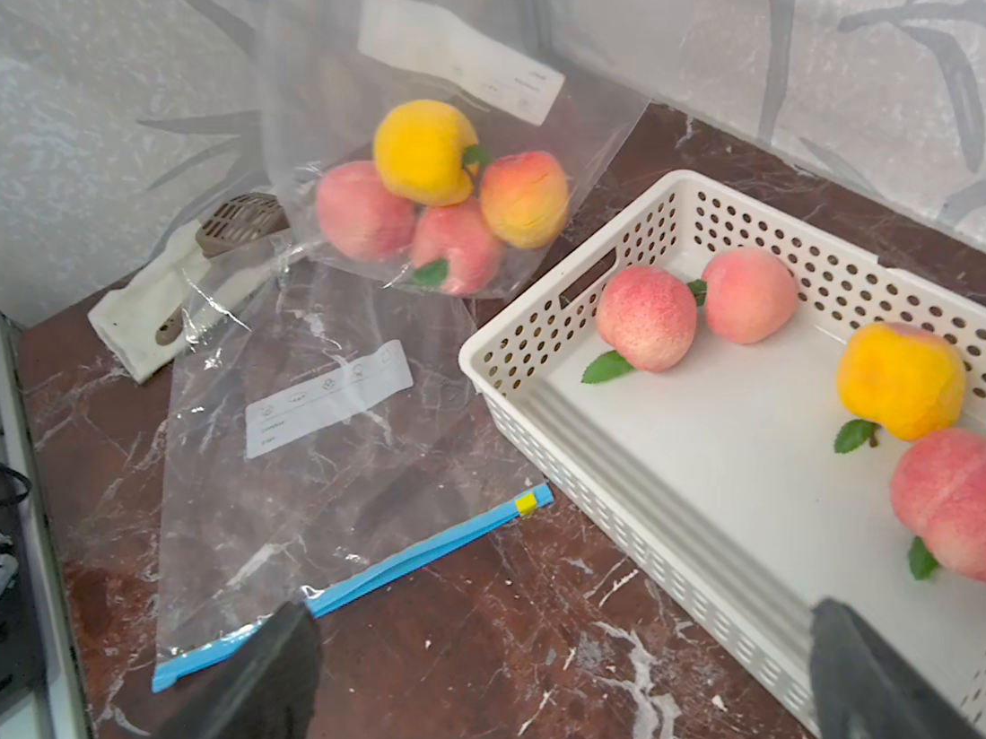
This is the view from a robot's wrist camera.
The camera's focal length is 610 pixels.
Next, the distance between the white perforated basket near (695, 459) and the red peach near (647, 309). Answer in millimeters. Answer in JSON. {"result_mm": 105}
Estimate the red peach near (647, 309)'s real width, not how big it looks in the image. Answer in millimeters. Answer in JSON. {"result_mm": 75}
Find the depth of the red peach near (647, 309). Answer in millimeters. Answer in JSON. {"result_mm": 441}
